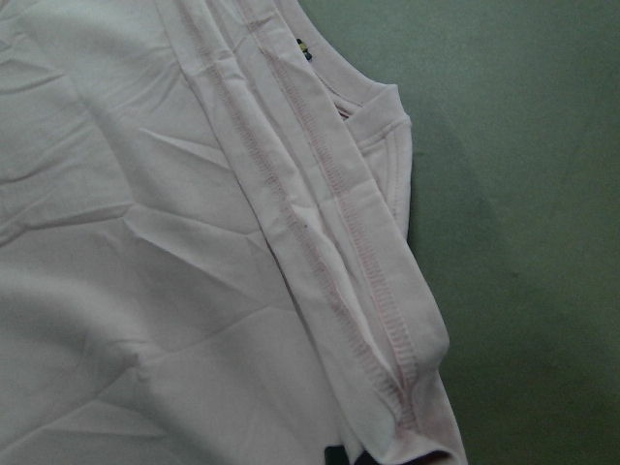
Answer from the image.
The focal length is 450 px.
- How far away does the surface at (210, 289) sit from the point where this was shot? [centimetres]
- 22.6cm
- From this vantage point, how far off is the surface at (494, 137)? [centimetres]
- 21.5cm
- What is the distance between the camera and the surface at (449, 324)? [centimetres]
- 19.8cm
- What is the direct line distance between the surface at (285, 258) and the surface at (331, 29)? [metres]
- 0.137m
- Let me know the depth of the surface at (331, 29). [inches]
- 10.0in
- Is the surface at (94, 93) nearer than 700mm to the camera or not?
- yep
